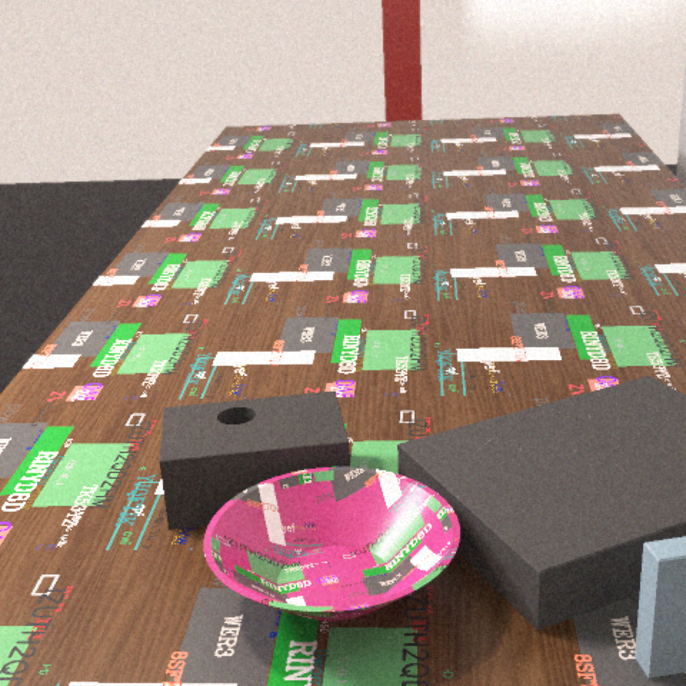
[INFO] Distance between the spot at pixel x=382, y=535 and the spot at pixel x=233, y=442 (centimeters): 10.4
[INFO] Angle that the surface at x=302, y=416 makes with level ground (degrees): 0
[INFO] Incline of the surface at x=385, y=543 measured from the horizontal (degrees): 41
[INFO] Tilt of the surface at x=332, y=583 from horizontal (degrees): 0
